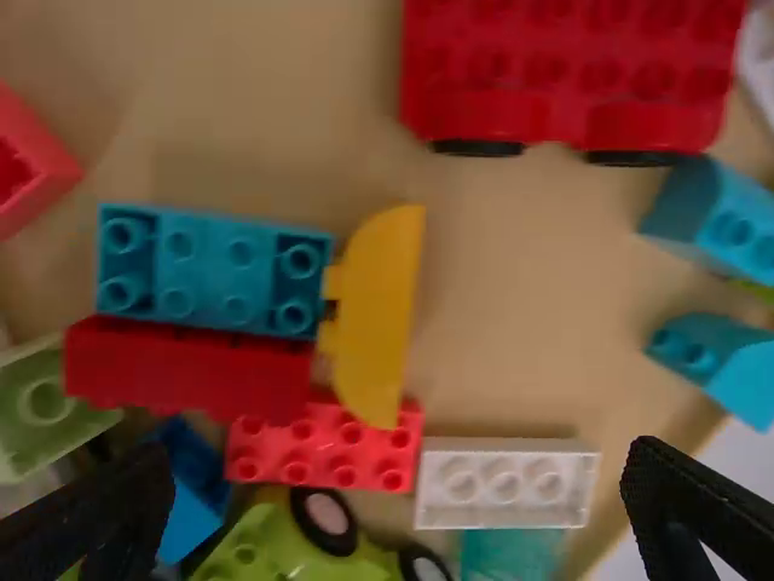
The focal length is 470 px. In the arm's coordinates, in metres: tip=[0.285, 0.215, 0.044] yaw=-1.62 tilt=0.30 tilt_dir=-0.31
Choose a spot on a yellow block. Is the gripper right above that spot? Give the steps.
Yellow block: at (371, 283)
Where the gripper would land: (387, 389)
Offset right in the picture ≈ -0.005 m
Offset up in the picture ≈ 0.031 m
Picture right, in the arm's axes = (cos(yaw), sin(yaw)) = (cos(-1.62), sin(-1.62)) = (-0.049, -0.999)
Picture up, in the arm's axes = (-sin(yaw), cos(yaw)) = (0.999, -0.049)
Move = offset right · picture right + offset up · picture up = -0.005 · (-0.049, -0.999) + 0.031 · (0.999, -0.049) = (0.031, 0.003) m
New position = tip + move = (0.285, 0.215) + (0.031, 0.003) = (0.316, 0.218) m
Length of the move = √(0.031² + 0.003²) = 0.031 m
Lined up (within 0.02 m)? 0.031 ≥ 0.02, so no
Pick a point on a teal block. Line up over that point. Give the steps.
Teal block: at (716, 351)
Where the gripper would land: (387, 389)
Offset right in the picture ≈ 0.106 m
Offset up in the picture ≈ 0.006 m
Picture right, in the arm's axes = (cos(yaw), sin(yaw)) = (cos(-1.62), sin(-1.62)) = (-0.049, -0.999)
Picture up, in the arm's axes = (-sin(yaw), cos(yaw)) = (0.999, -0.049)
Move = offset right · picture right + offset up · picture up = 0.106 · (-0.049, -0.999) + 0.006 · (0.999, -0.049) = (0.001, -0.106) m
New position = tip + move = (0.285, 0.215) + (0.001, -0.106) = (0.286, 0.109) m
Length of the move = √(0.001² + (-0.106)²) = 0.106 m
Lined up to begin with (within 0.02 m)? 0.106 ≥ 0.02, so no
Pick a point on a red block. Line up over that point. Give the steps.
Red block: at (329, 450)
Where the gripper would land: (387, 389)
Offset right in the picture ≈ -0.019 m
Offset up in the picture ≈ -0.030 m
Picture right, in the arm's axes = (cos(yaw), sin(yaw)) = (cos(-1.62), sin(-1.62)) = (-0.049, -0.999)
Picture up, in the arm's axes = (-sin(yaw), cos(yaw)) = (0.999, -0.049)
Move = offset right · picture right + offset up · picture up = -0.019 · (-0.049, -0.999) + (-0.030) · (0.999, -0.049) = (-0.029, 0.020) m
New position = tip + move = (0.285, 0.215) + (-0.029, 0.020) = (0.256, 0.235) m
Length of the move = √((-0.029)² + 0.020²) = 0.035 m
Lined up to begin with (within 0.02 m)? 0.035 ≥ 0.02, so no
